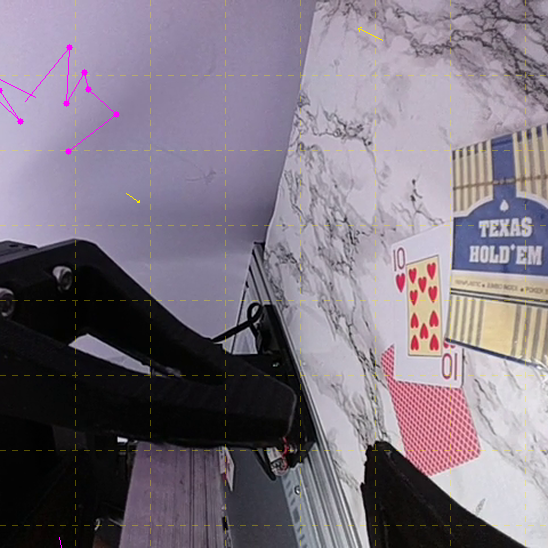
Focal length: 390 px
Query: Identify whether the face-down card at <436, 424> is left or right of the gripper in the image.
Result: Right.
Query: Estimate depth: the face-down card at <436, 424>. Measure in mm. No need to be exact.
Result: About 184 mm.
